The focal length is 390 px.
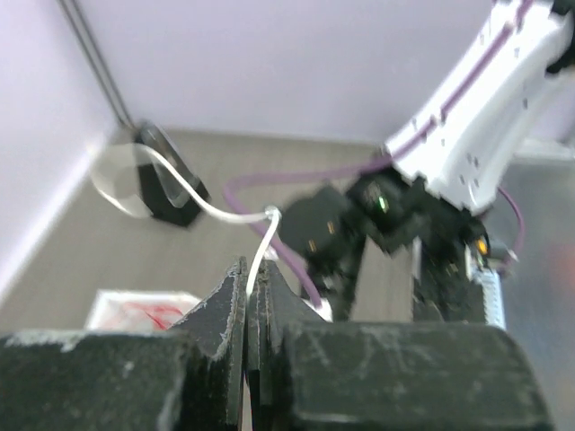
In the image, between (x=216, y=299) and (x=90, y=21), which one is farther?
(x=90, y=21)

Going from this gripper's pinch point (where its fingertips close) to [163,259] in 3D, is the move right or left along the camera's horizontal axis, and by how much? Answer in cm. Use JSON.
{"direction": "left", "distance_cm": 21.4}

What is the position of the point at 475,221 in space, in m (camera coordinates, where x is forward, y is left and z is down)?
(0.545, -0.255, 0.008)

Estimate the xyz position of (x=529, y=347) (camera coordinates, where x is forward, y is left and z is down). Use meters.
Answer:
(0.563, -0.339, 0.186)

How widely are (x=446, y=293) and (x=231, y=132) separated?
0.58 meters

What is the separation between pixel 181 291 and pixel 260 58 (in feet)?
1.61

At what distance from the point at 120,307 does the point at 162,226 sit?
0.710ft

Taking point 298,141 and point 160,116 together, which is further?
point 160,116

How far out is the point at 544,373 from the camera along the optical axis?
0.54 meters

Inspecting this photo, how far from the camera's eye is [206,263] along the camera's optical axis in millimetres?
689

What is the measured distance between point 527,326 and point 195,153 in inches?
27.55

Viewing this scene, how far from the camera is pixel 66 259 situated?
71.6cm

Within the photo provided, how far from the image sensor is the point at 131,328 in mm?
598

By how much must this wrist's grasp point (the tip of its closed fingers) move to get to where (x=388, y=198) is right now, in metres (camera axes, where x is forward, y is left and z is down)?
(0.233, -0.110, -0.035)

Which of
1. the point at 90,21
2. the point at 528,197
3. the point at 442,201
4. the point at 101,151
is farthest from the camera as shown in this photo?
the point at 101,151

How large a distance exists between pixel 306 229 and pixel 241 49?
575mm

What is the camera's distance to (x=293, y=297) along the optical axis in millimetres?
100

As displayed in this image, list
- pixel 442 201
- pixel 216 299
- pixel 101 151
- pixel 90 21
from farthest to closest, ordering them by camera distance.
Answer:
1. pixel 101 151
2. pixel 90 21
3. pixel 442 201
4. pixel 216 299

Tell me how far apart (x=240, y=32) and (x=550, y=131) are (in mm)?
644

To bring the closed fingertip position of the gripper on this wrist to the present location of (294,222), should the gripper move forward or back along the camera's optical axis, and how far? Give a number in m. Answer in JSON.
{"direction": "forward", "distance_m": 0.204}

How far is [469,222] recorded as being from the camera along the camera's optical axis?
543 mm

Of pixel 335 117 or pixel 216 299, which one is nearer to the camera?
pixel 216 299

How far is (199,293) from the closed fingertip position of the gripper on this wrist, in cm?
53.5

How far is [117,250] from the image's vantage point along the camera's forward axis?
0.72m

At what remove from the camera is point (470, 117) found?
14.35 inches

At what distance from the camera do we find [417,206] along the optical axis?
0.38m

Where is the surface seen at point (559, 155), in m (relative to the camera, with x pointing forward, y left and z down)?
(0.786, -0.527, -0.116)
